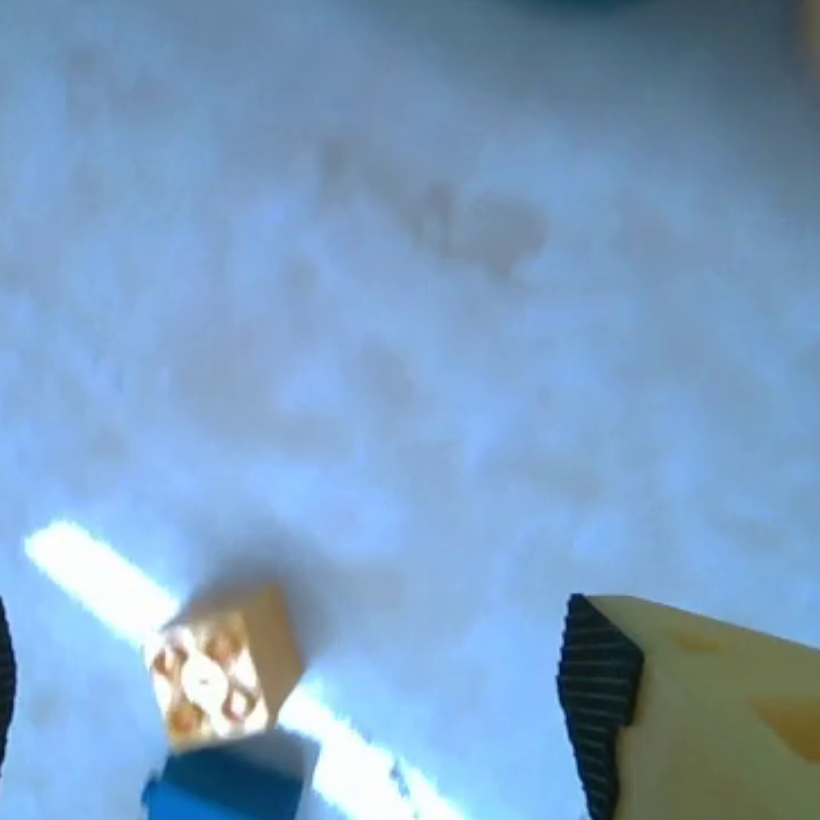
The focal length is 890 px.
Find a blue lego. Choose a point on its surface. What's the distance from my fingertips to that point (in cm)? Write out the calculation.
Where the fingertips would meet: at (289, 640), depth ≈ 9.3 cm
Blue lego: at (209, 793), depth ≈ 25.9 cm
Forward = object depth - fingertip depth = 25.9 - 9.3 = 16.6 cm
Right of the fingertips ≈ -2.2 cm
Down from the fingertips ≈ 10.8 cm
Straight-line distance = sqrt(forward^2 + right^2 + down^2) = sqrt(16.6^2 + (-2.2)^2 + 10.8^2) = 19.9 cm
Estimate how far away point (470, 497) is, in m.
0.269
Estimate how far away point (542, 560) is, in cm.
26.3
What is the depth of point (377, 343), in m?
0.278
